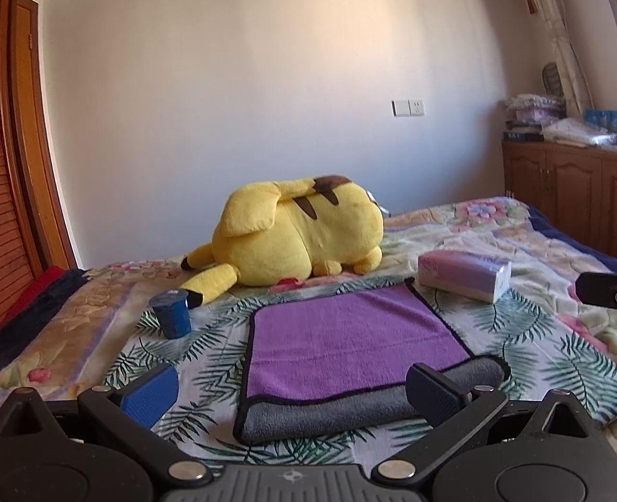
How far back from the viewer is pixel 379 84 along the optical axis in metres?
1.659

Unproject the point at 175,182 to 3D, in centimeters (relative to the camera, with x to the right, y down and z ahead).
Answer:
(-66.9, -35.6, 169.0)

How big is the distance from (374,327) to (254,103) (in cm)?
145.4

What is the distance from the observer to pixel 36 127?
54.35 inches

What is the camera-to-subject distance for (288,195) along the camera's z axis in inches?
30.51

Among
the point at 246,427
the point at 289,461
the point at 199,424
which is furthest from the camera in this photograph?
the point at 199,424

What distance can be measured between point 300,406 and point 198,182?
1.551 meters

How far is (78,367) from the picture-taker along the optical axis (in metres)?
0.479

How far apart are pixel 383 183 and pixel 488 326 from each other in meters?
1.419

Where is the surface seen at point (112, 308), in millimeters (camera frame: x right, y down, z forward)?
(-425, 117, 678)

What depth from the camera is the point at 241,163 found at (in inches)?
67.08

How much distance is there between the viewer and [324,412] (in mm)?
328

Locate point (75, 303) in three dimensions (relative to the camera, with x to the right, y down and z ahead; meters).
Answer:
(-0.535, 0.109, 0.680)

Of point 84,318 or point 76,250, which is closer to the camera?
point 84,318

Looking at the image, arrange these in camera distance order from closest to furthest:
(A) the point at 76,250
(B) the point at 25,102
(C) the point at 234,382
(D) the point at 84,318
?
(C) the point at 234,382 < (D) the point at 84,318 < (B) the point at 25,102 < (A) the point at 76,250

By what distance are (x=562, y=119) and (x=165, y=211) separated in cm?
212.5

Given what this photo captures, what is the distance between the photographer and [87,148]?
157.0 cm

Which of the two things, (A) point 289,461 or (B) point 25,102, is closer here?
(A) point 289,461

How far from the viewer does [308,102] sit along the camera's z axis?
1.654 meters

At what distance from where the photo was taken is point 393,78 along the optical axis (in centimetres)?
165.4

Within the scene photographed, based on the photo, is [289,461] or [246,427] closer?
[289,461]

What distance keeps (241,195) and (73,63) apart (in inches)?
63.43

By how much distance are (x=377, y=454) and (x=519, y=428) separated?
242 millimetres
